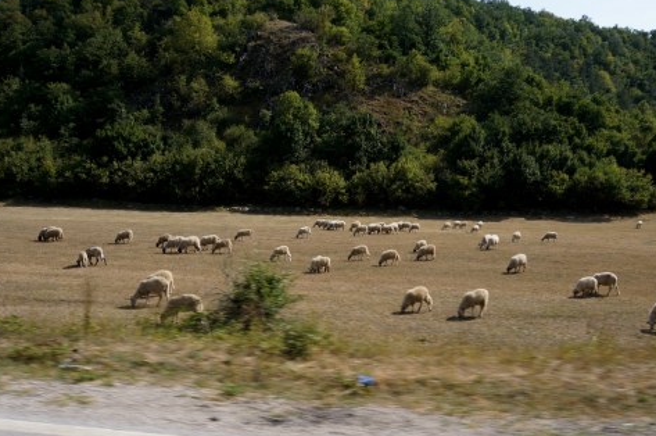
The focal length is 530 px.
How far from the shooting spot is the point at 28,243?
35.3 m

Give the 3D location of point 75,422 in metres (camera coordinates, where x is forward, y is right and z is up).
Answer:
(4.32, -1.97, -1.60)

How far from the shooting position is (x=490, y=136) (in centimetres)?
6629

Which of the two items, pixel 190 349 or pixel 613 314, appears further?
pixel 613 314

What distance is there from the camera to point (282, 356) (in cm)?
676

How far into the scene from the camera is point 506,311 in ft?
57.4

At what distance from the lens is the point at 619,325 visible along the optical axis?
1515 cm

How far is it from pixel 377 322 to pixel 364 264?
1324cm

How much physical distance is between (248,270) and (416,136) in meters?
71.3

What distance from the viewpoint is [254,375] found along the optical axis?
5.85 m

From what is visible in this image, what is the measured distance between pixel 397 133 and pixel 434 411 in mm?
66742

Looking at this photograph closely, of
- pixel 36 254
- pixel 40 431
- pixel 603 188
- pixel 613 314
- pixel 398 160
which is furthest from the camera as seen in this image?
pixel 398 160

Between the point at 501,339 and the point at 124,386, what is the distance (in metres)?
10.0

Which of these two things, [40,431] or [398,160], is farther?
[398,160]

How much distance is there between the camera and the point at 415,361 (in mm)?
6870

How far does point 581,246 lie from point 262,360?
111 ft

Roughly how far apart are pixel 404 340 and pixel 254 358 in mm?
5887

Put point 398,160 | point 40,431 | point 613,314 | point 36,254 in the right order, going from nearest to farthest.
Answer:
point 40,431 < point 613,314 < point 36,254 < point 398,160

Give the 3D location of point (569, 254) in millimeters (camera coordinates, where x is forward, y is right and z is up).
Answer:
(30782, 14379, -2187)

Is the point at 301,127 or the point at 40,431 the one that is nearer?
the point at 40,431

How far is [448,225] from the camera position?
4758 cm

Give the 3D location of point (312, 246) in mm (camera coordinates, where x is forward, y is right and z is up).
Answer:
(35030, -963, -1860)

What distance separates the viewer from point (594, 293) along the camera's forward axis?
795 inches
